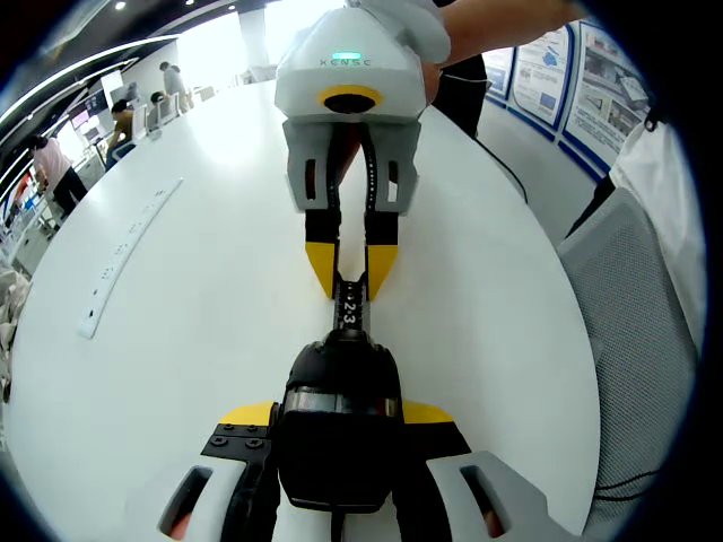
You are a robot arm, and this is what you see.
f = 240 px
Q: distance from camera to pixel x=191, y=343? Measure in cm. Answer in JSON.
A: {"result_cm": 16}
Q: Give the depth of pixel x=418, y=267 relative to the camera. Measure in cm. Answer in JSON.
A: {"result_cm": 21}
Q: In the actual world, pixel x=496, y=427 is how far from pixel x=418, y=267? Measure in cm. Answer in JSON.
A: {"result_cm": 15}
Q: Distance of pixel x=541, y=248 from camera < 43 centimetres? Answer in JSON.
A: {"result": true}
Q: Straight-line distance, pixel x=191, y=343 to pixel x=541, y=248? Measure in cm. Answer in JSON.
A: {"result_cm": 40}
